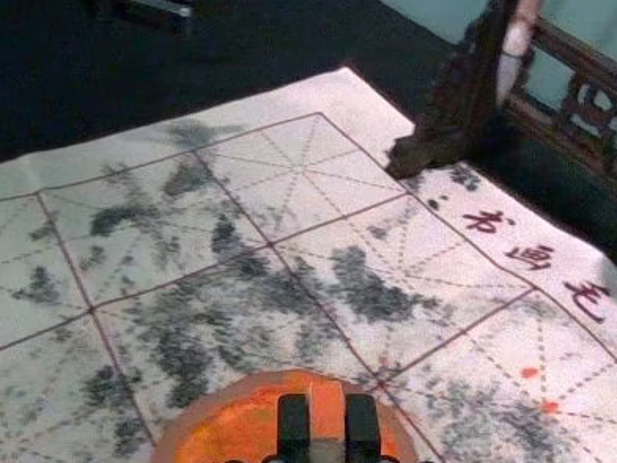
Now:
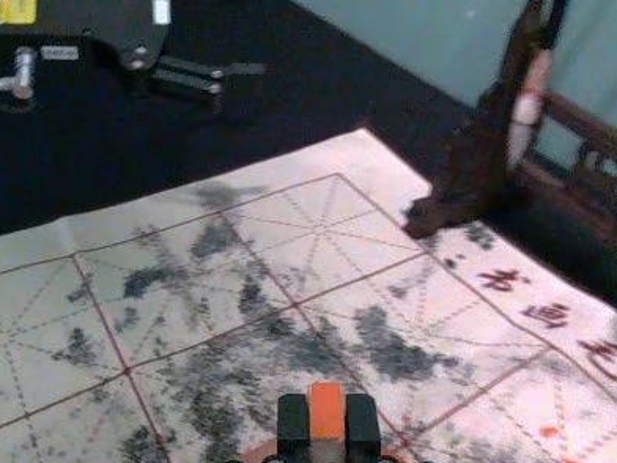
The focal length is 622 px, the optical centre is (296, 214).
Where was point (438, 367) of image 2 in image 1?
[417, 308]
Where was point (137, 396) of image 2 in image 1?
[102, 335]
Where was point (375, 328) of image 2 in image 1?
[353, 268]
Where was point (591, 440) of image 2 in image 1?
[571, 381]
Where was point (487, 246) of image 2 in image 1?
[471, 187]
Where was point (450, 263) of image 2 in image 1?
[434, 204]
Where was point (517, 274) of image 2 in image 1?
[501, 216]
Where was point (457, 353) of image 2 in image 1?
[437, 294]
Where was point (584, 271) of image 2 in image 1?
[571, 213]
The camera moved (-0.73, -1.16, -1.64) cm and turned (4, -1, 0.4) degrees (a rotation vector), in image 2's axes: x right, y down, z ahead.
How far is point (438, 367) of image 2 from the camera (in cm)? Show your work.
Match in image 1: (417, 308)
Lens distortion: small
Corrected for the turn = (417, 308) rotated by (-4, 1, -0.4) degrees = (431, 352)
Shift in y = 352 - 367 = -15 px
Pixels from centre = 352 - 214 = 138 px
Depth = (focal length * move down - pixels from centre * move ahead) / shift = (622 * (-1.16) - 138 * (-1.64)) / (-15) = (-721.52 - (-226.32)) / (-15) = -495.2 / (-15) = 33.0 cm
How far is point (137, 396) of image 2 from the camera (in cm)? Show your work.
Match in image 1: (102, 335)
Lens distortion: small
Corrected for the turn = (102, 335) rotated by (-4, 1, -0.4) degrees = (112, 381)
Shift in x = 112 - 137 = -25 px
Pixels from centre = 112 - 296 = -184 px
Depth = (focal length * move right - pixels from centre * move ahead) / shift = (622 * (-0.73) - (-184) * (-1.64)) / (-25) = (-454.06 - 301.76) / (-25) = -755.82 / (-25) = 30.2 cm
